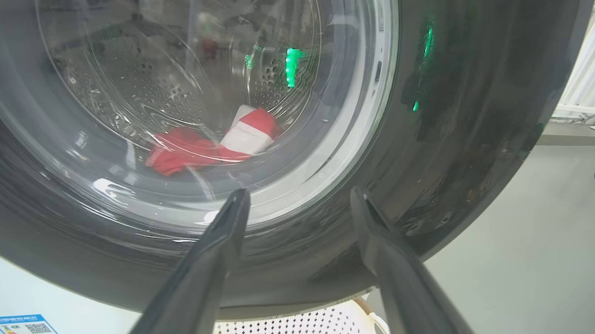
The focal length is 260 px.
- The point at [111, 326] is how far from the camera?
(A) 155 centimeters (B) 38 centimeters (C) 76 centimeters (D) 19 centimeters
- B
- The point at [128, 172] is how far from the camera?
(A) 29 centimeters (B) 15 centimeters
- A
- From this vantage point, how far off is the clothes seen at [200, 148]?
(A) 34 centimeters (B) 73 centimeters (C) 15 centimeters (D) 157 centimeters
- A
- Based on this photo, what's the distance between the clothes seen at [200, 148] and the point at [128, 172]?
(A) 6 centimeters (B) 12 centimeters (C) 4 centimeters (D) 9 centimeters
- D
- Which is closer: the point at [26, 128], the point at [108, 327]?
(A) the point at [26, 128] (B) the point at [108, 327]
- A
